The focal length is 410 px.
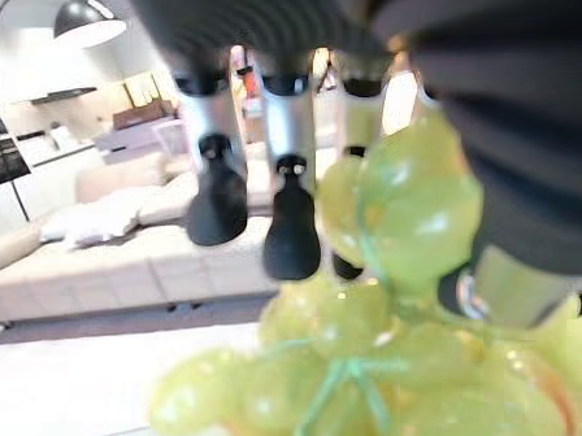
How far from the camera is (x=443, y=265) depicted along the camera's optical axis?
0.365ft

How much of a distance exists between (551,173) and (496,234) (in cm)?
2.0

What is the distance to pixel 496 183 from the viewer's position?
0.211ft

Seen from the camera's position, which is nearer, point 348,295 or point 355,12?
point 355,12

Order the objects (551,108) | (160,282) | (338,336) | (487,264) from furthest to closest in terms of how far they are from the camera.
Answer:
(160,282) → (338,336) → (487,264) → (551,108)

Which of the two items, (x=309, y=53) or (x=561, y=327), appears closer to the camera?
(x=309, y=53)

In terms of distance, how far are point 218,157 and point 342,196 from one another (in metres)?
0.041

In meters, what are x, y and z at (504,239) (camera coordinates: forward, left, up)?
(0.073, -0.040, -0.004)

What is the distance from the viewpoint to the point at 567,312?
0.132 meters

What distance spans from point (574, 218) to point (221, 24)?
72 mm

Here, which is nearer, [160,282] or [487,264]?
[487,264]

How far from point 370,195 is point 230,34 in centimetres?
6.2

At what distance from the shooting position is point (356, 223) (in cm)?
13.2

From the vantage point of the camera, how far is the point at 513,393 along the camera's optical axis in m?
0.106

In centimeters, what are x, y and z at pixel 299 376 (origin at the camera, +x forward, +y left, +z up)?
(12.7, -0.3, -5.2)

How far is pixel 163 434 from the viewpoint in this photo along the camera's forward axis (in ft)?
0.404

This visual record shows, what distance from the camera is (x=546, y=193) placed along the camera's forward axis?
0.193 feet

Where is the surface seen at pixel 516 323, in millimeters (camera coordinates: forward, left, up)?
(90, -53, -25)

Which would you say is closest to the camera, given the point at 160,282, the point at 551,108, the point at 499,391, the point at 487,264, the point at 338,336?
the point at 551,108

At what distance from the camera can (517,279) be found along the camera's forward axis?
0.256 ft

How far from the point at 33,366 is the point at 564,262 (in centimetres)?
246.7

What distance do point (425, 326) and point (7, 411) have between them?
2175mm

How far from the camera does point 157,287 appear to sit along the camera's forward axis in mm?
2014
